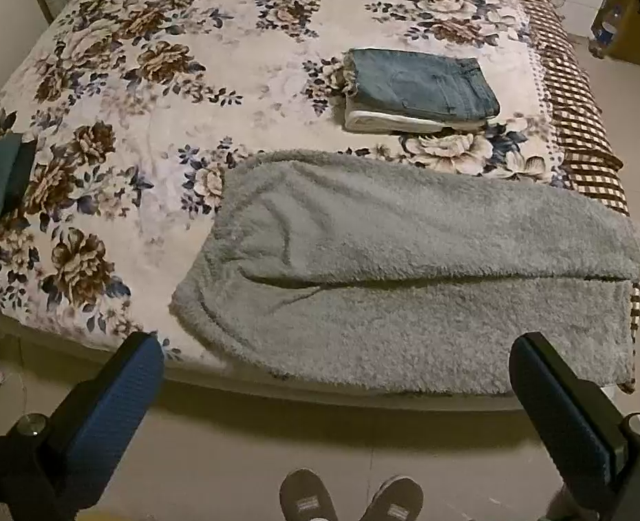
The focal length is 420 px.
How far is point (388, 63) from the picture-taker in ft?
2.694

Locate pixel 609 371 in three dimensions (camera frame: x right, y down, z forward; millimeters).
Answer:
(531, 223, 646)

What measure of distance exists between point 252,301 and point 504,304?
1.452 ft

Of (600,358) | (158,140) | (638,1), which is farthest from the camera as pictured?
(638,1)

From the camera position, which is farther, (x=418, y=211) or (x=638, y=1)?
(x=638, y=1)

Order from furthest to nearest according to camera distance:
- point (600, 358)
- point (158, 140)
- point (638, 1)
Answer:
point (638, 1)
point (158, 140)
point (600, 358)

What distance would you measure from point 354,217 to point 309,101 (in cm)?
31.3

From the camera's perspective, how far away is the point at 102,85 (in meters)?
0.941

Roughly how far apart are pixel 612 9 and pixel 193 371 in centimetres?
238.5

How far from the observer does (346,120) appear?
0.839m

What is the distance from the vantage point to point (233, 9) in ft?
3.430

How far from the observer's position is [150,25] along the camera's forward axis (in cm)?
102.9

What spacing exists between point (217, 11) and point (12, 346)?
1269 mm

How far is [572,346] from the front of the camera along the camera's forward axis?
67.9 cm

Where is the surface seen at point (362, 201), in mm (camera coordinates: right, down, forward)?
(77, -107, 772)

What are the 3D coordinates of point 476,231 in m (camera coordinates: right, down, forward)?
(0.285, -0.048, 0.742)

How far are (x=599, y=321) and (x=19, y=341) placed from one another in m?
1.625

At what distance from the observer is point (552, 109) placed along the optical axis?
33.96 inches

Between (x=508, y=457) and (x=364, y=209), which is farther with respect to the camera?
(x=508, y=457)

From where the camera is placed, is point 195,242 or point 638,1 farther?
point 638,1

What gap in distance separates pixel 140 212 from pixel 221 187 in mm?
178

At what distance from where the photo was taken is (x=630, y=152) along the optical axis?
1.502 metres

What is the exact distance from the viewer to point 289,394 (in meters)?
0.773
